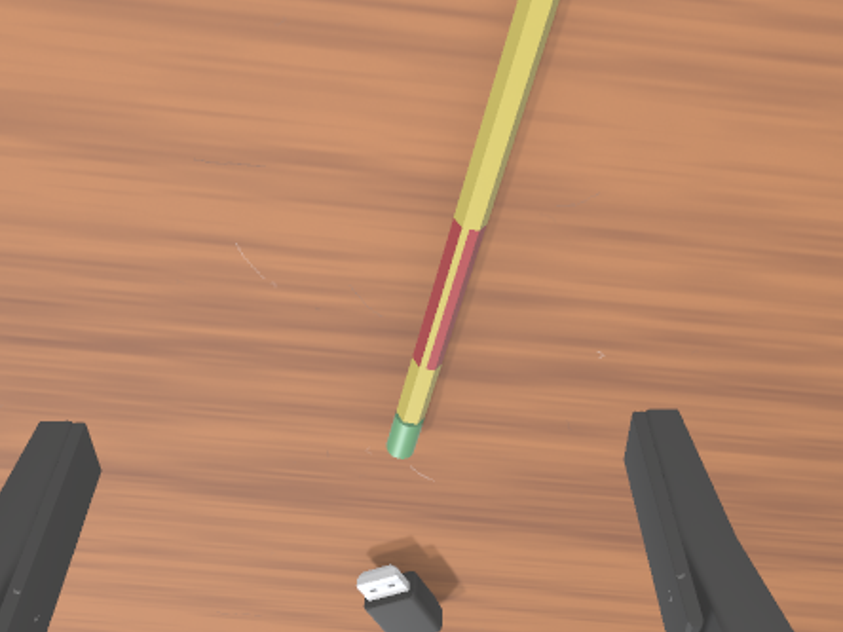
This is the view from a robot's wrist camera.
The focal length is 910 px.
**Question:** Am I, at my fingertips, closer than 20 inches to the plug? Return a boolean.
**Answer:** True

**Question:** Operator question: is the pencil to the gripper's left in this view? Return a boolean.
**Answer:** False

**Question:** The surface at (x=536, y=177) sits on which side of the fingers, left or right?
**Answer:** Right

